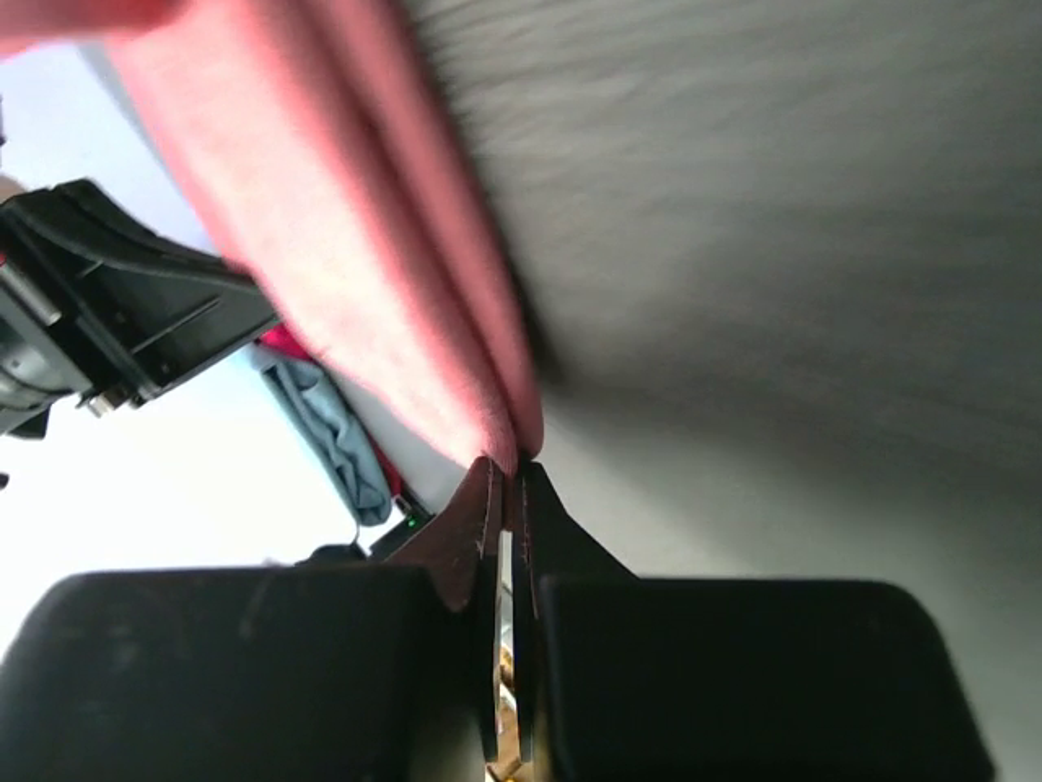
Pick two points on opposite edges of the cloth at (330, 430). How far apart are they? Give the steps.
Actual size ~ 19.5 cm
Opposite edges: (282, 356), (388, 517)
Apparent size = sqrt((388 - 282)**2 + (517 - 356)**2) = 193 px
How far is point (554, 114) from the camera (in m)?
0.080
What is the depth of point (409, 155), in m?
0.110
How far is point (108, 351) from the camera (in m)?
0.289
